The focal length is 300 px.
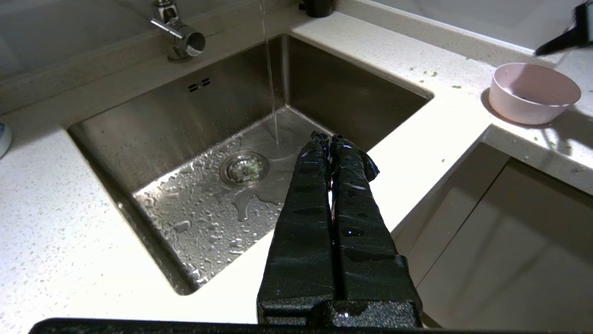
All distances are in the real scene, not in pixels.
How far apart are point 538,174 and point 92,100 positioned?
2.530ft

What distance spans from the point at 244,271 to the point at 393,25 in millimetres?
647

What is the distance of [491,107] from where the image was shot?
20.00 inches

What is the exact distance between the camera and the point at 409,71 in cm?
58.6

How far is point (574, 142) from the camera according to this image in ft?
1.473

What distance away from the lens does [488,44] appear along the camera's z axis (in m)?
0.582

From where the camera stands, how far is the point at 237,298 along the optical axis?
303 millimetres

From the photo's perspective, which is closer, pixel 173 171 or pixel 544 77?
pixel 544 77

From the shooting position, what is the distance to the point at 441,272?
0.800 m

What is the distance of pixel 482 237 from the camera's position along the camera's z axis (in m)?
0.639

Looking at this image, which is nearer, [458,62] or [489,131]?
[489,131]

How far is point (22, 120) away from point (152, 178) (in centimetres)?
24.1

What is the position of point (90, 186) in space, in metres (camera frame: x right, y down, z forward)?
(-0.286, 0.019, 0.411)

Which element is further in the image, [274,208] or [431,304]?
[431,304]

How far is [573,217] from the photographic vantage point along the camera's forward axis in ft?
1.564

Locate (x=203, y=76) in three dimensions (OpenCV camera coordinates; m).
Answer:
(-0.202, -0.204, 0.637)

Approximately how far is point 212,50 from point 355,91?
0.330 metres

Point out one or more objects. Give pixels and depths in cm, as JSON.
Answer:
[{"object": "steel sink", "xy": [194, 152], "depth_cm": 72.2}]
